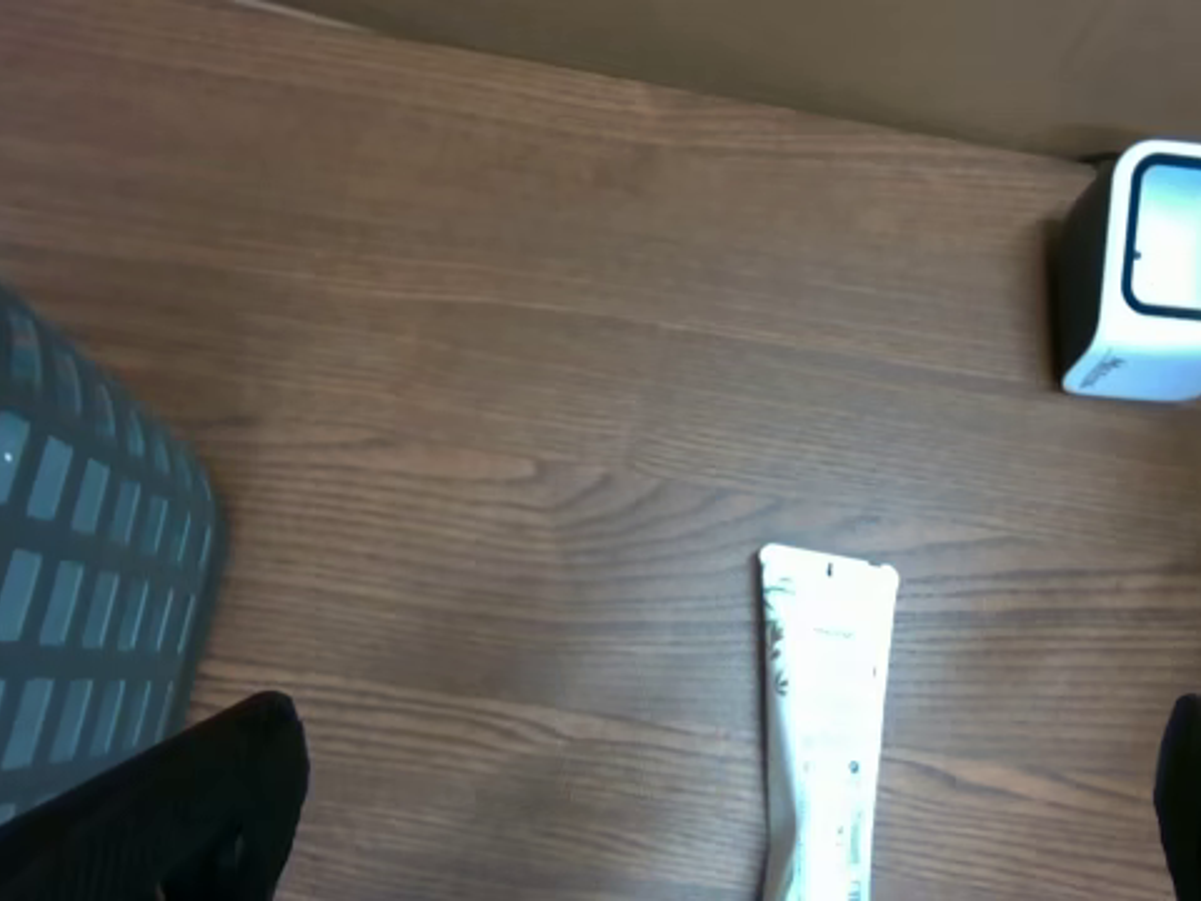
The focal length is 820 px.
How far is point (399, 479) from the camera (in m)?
0.425
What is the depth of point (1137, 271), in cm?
42.5
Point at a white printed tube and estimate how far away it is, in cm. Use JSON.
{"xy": [829, 591], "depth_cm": 41.9}
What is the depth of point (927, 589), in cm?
43.7
